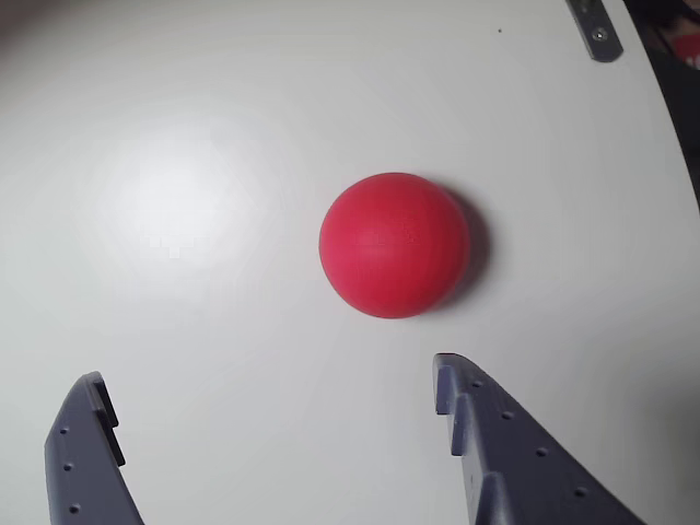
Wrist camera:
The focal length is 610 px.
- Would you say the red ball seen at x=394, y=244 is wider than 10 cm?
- No.
